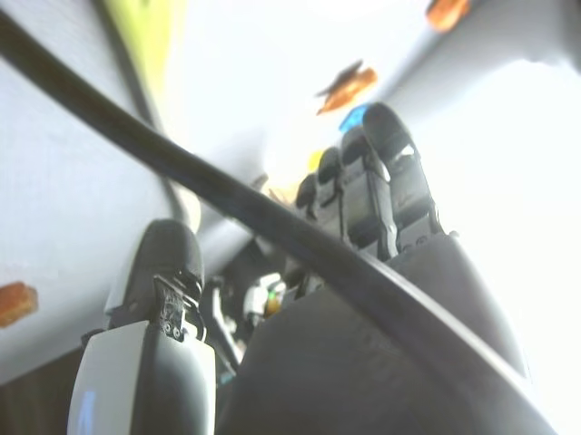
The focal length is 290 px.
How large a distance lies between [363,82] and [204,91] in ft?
0.57

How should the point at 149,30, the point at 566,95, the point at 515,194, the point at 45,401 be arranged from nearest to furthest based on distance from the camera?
the point at 149,30
the point at 566,95
the point at 515,194
the point at 45,401

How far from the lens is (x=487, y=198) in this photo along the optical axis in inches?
17.48

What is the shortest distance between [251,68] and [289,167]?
22.6 centimetres

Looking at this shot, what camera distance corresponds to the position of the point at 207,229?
47.4cm

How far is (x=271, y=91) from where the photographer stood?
26.2cm

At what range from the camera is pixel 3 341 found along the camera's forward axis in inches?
14.57

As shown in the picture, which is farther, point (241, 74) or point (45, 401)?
point (45, 401)

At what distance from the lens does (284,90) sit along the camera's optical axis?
0.892 feet

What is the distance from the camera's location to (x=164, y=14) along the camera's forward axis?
13.4 cm

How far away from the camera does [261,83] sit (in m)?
0.24

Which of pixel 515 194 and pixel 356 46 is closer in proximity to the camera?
pixel 356 46

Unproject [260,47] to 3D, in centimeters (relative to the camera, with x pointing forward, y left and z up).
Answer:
(20.9, 3.4, 12.7)

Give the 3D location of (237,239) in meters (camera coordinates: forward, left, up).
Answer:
(0.641, 0.153, -0.031)

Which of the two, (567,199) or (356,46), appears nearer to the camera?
(356,46)

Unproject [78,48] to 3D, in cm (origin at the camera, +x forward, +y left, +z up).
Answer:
(13.8, 11.0, 8.5)

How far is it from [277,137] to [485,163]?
302 millimetres

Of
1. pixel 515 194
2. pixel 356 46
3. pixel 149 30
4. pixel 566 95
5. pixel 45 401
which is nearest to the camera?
pixel 149 30

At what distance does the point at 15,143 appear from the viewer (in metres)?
0.16

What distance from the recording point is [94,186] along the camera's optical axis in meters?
0.23

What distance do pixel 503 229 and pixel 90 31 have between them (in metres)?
0.52

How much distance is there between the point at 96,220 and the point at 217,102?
0.529 ft

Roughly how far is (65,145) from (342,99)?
0.25m
